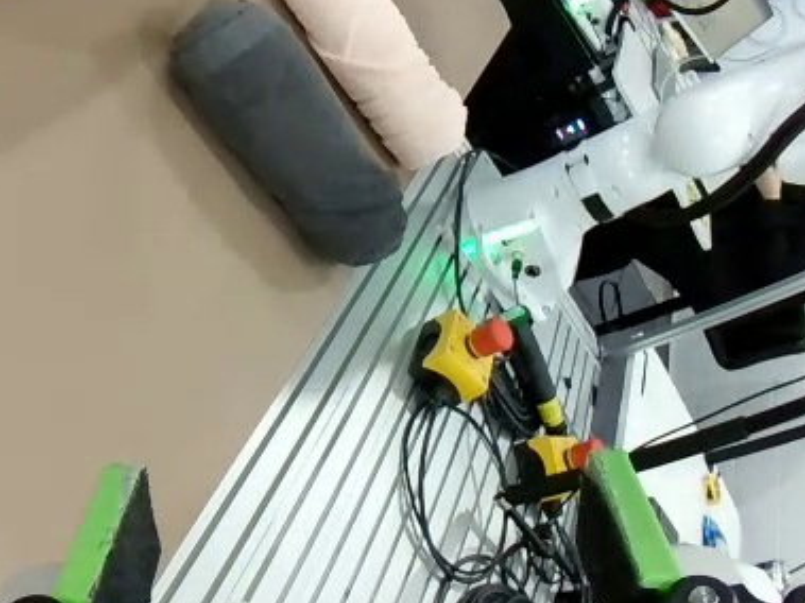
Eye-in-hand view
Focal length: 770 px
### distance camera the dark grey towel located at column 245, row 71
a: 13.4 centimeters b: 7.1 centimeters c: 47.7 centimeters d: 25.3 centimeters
c

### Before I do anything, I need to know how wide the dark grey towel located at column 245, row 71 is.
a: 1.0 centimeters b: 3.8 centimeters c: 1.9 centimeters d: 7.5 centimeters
d

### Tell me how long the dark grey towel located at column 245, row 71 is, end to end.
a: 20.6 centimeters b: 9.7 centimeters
a

